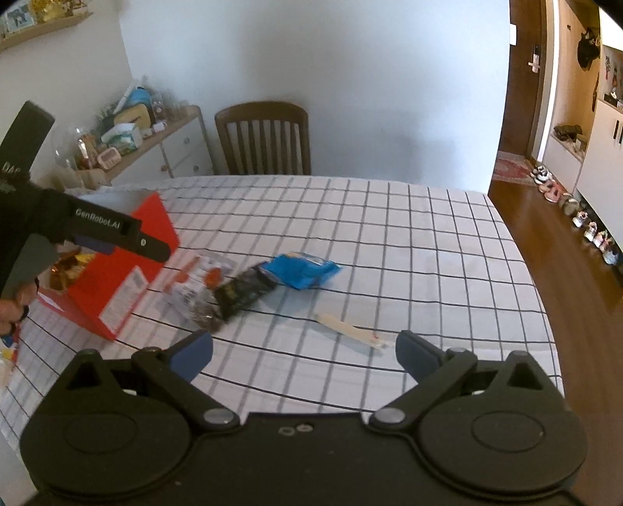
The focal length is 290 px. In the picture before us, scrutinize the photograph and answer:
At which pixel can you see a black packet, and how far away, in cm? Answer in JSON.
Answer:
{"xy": [243, 294], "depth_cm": 32.9}

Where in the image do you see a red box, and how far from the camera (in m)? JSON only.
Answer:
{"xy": [121, 280], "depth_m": 0.330}

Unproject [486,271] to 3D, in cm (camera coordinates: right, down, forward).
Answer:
(24.6, 0.8, 34.1)

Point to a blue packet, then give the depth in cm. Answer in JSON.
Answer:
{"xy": [304, 271], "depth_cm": 32.2}

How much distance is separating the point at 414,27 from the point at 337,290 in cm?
97.7

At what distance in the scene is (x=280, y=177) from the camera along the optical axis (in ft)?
1.862

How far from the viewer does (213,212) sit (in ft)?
1.667

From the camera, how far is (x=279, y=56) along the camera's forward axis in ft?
2.894

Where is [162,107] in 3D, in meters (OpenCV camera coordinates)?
(-0.619, -0.681, 1.002)

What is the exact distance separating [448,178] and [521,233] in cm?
86.3

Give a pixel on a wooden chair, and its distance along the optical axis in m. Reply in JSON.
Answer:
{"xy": [265, 140], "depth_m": 1.124}

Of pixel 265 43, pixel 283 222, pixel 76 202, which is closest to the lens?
pixel 76 202

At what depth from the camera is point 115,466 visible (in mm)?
34

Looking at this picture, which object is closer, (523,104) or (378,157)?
(378,157)

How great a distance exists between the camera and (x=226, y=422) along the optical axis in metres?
0.054

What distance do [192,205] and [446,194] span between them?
19.19 inches

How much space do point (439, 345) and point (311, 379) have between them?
0.140 m

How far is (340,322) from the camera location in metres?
0.306

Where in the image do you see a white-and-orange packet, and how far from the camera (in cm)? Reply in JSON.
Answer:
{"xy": [199, 280], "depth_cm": 34.9}

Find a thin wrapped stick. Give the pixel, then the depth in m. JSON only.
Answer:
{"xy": [351, 331], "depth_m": 0.299}

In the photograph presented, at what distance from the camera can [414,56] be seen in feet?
2.538

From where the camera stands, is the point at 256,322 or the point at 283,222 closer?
the point at 256,322

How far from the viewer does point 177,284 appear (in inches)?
13.72
